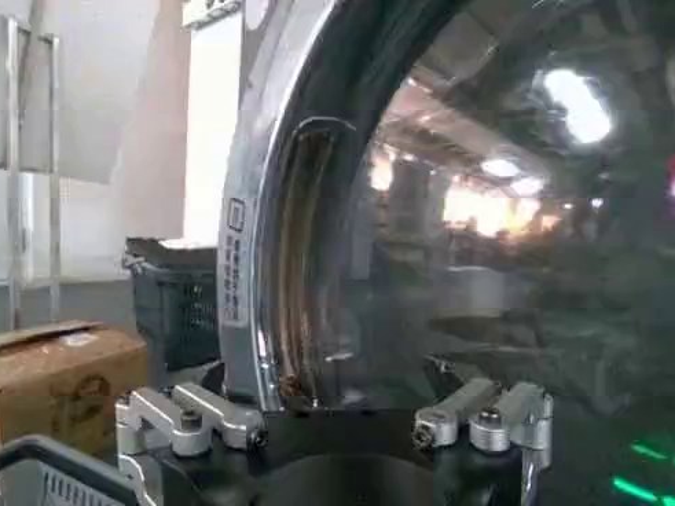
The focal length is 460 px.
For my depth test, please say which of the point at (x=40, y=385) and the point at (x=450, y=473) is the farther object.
the point at (x=40, y=385)
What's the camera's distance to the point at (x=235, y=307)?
313 mm
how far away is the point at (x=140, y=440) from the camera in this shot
137 mm
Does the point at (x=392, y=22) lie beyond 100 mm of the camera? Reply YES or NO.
YES
